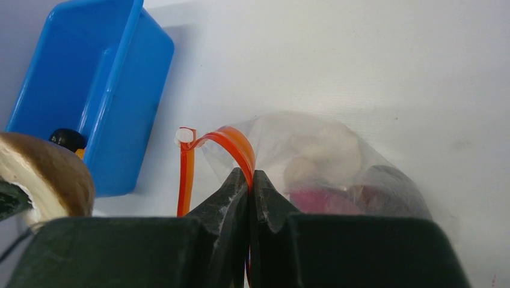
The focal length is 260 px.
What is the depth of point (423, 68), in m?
0.33
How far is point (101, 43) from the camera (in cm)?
58.4
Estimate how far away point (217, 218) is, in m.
0.08
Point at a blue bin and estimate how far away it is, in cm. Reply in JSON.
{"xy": [91, 92], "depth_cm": 61.0}
